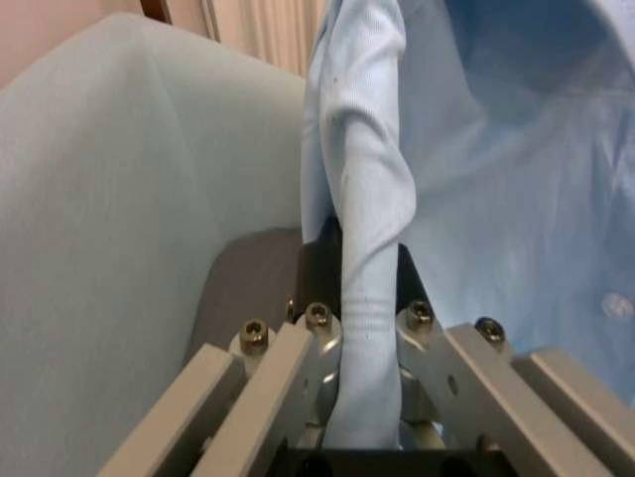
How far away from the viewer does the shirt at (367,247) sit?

It's roughly 10.4 centimetres from the lens.

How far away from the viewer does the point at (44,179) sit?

It's roughly 40.2 centimetres from the lens.

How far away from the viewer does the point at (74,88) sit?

It's roughly 46.6 centimetres from the lens.

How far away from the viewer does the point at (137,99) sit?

It's roughly 54.2 centimetres from the lens.

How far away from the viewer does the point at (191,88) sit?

It's roughly 58.7 centimetres from the lens.

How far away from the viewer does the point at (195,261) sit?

It's roughly 68.7 centimetres from the lens.

